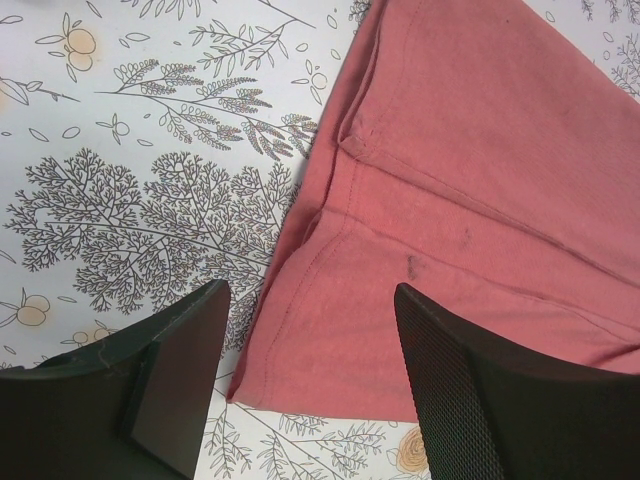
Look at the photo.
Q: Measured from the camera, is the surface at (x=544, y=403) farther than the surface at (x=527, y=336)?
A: no
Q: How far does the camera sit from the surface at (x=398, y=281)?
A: 236 millimeters
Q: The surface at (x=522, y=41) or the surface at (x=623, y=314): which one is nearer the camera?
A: the surface at (x=522, y=41)
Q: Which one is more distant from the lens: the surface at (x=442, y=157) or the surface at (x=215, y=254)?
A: the surface at (x=442, y=157)
